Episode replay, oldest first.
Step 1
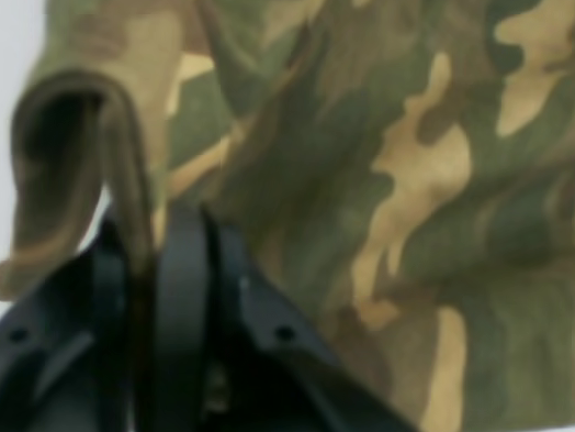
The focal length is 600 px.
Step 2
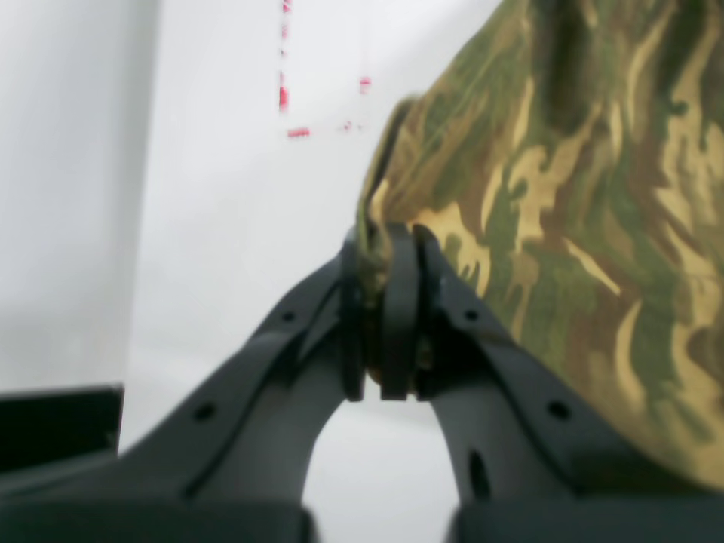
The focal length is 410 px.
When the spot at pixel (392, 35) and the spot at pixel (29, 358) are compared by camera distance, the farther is the spot at pixel (29, 358).
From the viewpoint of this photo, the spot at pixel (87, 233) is 46 cm away.
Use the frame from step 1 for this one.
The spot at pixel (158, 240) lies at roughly 10 cm from the camera.
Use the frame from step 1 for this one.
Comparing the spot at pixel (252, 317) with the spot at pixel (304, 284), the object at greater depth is the spot at pixel (304, 284).
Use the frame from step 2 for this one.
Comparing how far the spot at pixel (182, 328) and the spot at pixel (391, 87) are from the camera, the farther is the spot at pixel (182, 328).
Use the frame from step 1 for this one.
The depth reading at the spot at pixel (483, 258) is 19 cm.
